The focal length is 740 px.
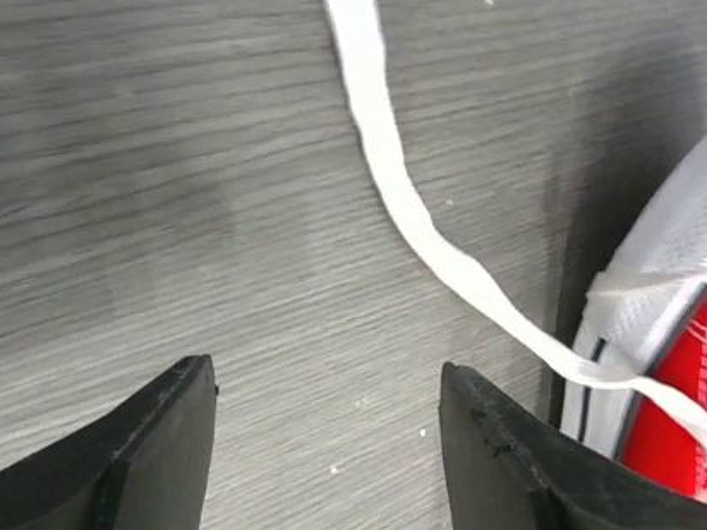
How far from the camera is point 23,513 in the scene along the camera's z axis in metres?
0.068

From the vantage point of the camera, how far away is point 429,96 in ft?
0.617

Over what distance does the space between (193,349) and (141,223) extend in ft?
0.116

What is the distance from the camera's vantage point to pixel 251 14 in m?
0.152

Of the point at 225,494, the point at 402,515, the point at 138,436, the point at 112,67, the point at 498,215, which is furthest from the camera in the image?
the point at 402,515

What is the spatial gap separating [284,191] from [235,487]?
0.084 metres

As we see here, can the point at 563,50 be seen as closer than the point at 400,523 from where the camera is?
Yes

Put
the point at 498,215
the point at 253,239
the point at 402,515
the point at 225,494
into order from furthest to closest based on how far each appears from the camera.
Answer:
the point at 402,515 → the point at 498,215 → the point at 225,494 → the point at 253,239

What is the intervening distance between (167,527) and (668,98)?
21.7 centimetres

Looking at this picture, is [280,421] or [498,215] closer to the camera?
[280,421]

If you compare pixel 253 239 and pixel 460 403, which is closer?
pixel 460 403

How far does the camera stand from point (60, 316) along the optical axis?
5.97 inches

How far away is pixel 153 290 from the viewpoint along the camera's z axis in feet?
0.533

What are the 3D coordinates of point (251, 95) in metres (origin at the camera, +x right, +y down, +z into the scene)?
(-0.022, -0.036, 0.159)

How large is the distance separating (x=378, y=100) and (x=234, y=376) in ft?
0.251

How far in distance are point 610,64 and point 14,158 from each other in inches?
6.73

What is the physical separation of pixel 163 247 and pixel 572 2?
13.0cm

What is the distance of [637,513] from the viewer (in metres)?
0.068

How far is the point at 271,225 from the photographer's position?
0.573ft

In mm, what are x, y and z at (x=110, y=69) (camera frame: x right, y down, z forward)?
(-46, -37, 139)

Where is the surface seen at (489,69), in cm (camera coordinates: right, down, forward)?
(3.6, -5.1, 19.7)

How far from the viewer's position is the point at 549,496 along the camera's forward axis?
3.00 inches

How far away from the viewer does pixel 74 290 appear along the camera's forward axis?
0.152 meters
